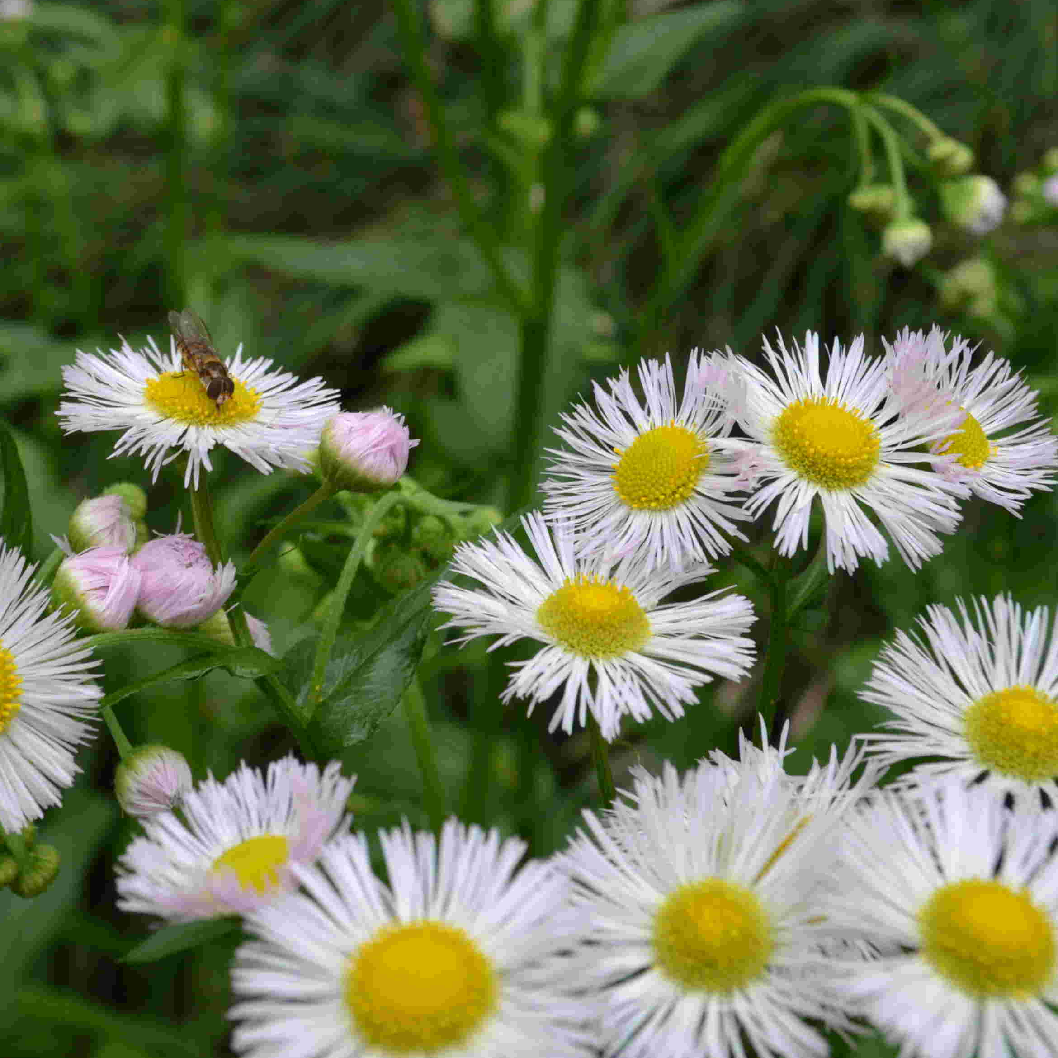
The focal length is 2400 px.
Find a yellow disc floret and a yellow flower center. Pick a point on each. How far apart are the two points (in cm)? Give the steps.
Yellow disc floret: pixel (989, 940), depth ≈ 15.5 cm
Yellow flower center: pixel (419, 988), depth ≈ 15.7 cm
Difference in the image plane ≈ 3.7 cm
Depth difference = 15.7 - 15.5 = 0.2 cm
Distance = sqrt(difference in the image plane^2 + depth difference^2) = sqrt(3.7^2 + 0.2^2) = 3.7 cm
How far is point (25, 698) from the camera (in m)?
0.181
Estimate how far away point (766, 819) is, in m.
0.167
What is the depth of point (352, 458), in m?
0.189
